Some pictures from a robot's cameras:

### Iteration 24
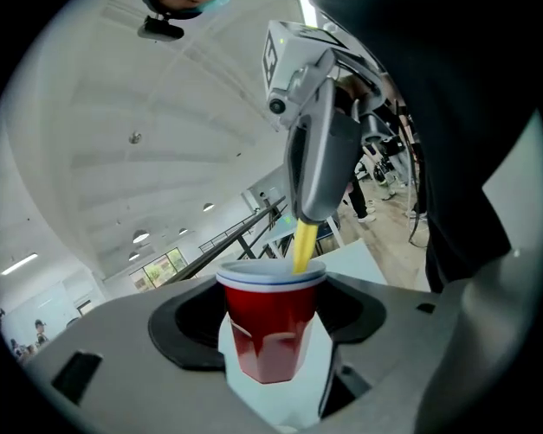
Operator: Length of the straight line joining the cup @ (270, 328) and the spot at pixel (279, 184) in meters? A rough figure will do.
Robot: 5.9 m

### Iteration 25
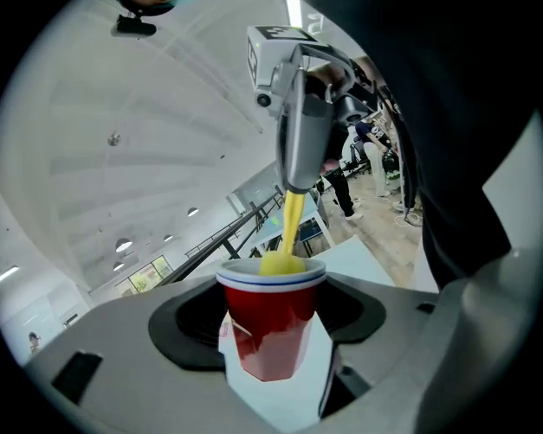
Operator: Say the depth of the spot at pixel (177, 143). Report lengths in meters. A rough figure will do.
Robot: 2.8 m
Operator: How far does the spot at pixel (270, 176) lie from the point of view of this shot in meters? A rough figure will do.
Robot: 5.5 m
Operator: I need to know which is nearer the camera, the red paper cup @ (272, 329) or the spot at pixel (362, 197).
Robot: the red paper cup @ (272, 329)
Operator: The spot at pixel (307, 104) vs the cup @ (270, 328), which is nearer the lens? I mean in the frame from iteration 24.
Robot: the cup @ (270, 328)
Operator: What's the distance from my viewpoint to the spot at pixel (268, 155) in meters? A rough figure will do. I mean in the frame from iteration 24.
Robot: 5.1 m

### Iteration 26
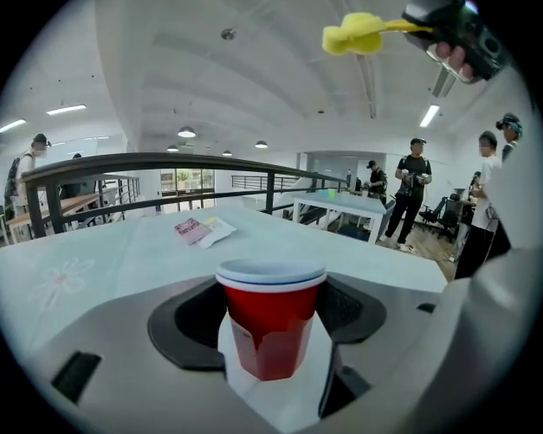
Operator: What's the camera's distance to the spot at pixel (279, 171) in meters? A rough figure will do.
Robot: 1.1 m
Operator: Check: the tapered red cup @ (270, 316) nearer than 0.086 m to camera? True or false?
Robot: true
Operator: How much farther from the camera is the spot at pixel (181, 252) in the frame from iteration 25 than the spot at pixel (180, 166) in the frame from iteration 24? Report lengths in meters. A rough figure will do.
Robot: 1.9 m
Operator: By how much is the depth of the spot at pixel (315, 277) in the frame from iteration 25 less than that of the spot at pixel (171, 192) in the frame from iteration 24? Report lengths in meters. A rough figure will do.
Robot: 4.3 m
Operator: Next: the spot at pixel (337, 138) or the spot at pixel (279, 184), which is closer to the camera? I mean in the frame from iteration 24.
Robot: the spot at pixel (337, 138)
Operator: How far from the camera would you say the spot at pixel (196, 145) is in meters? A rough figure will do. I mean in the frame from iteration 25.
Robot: 3.3 m
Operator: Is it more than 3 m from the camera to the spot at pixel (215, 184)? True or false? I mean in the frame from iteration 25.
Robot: true
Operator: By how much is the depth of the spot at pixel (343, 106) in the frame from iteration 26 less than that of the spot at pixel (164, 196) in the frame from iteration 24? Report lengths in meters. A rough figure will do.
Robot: 1.0 m
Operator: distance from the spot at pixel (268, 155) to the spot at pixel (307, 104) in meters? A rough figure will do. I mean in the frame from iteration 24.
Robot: 5.6 m
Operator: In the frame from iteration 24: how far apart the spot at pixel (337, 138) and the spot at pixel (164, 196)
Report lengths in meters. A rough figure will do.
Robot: 6.0 m
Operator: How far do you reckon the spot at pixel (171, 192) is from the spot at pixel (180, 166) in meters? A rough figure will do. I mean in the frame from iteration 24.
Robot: 1.5 m
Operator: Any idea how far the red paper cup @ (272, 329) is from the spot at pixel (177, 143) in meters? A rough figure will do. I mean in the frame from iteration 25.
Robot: 4.2 m
